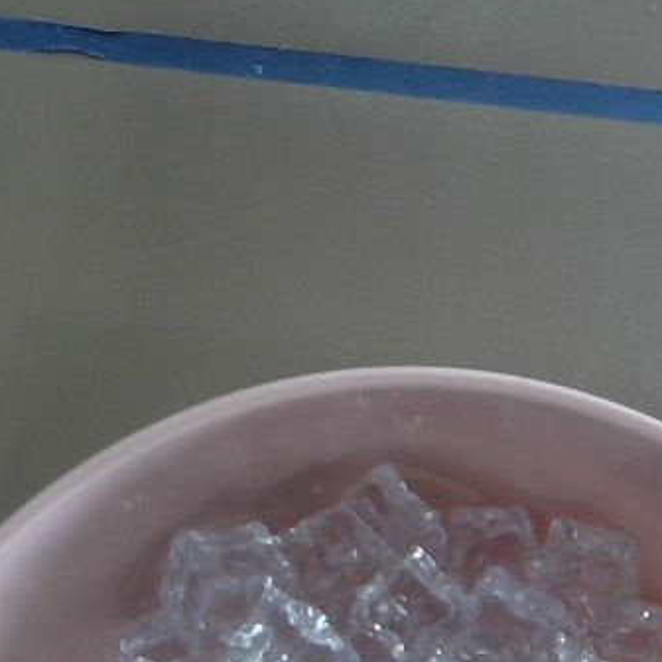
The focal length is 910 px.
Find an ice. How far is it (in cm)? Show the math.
Location: (487, 534)
Endpoints: (450, 545), (534, 545)
Apparent span = 534 - 450 = 84 px
True span: about 1.9 cm
Distance = focal length * true span / apparent span = 910 * 1.9 / 84 = 20.6 cm
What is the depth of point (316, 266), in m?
0.259
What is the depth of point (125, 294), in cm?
25.9
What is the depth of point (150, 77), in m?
0.268
